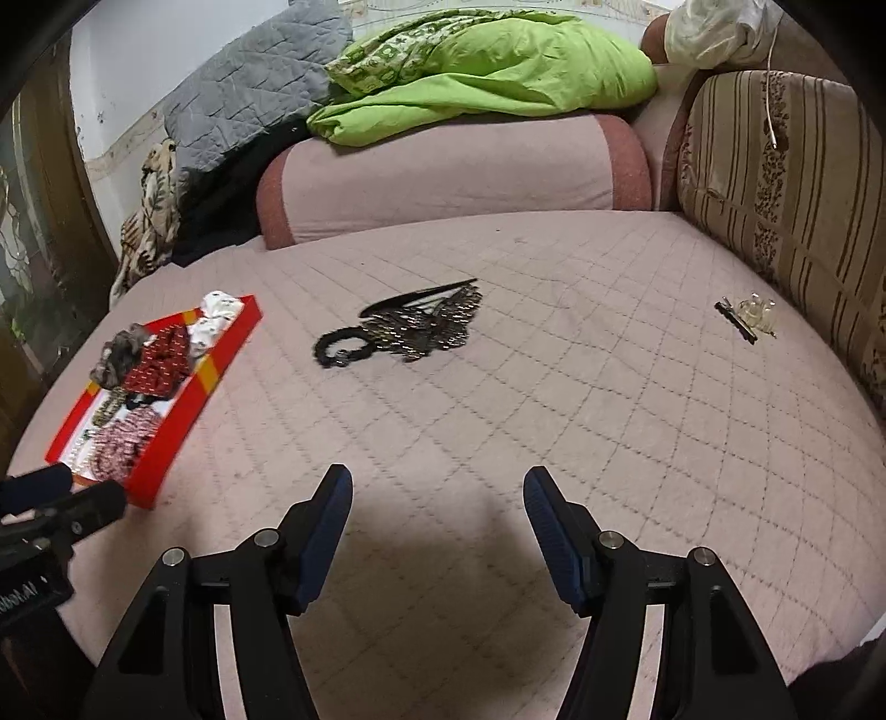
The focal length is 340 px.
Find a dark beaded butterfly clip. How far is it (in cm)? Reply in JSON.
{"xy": [429, 324], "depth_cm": 25.5}
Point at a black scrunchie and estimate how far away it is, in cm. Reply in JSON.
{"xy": [341, 346], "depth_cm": 29.7}
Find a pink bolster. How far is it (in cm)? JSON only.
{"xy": [454, 178], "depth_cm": 52.0}
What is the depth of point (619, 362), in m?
0.228
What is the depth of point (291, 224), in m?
0.582
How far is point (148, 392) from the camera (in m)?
0.246
